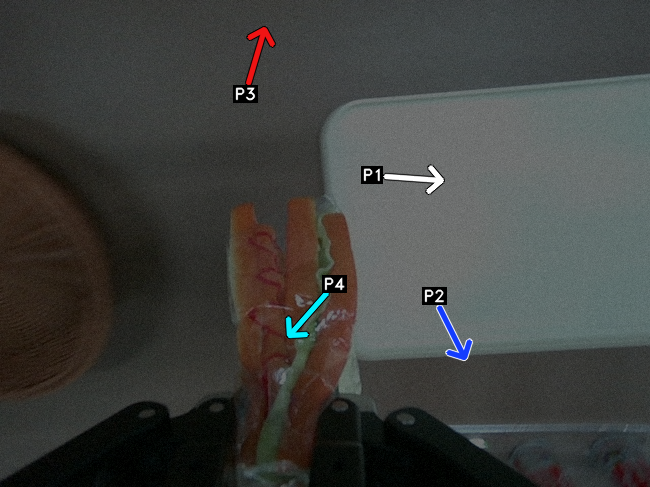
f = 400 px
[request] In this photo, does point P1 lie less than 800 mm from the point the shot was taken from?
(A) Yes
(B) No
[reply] (A) Yes
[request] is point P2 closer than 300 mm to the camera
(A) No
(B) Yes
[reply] (A) No
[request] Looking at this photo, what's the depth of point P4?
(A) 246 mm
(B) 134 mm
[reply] (B) 134 mm
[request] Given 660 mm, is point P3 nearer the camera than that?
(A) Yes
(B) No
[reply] (A) Yes
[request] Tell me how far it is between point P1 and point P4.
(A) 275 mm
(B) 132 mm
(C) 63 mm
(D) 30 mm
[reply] (A) 275 mm
